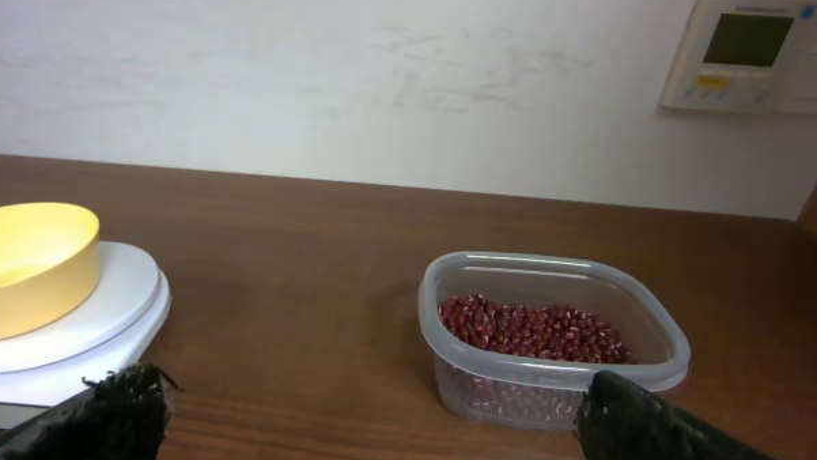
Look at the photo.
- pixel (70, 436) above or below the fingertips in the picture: below
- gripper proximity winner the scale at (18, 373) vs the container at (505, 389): container
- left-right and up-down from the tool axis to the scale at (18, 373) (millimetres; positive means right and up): (-226, -125)
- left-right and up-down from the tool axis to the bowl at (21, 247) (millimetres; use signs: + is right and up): (-279, -84)
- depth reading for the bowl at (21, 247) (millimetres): 340
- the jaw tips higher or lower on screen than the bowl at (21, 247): lower
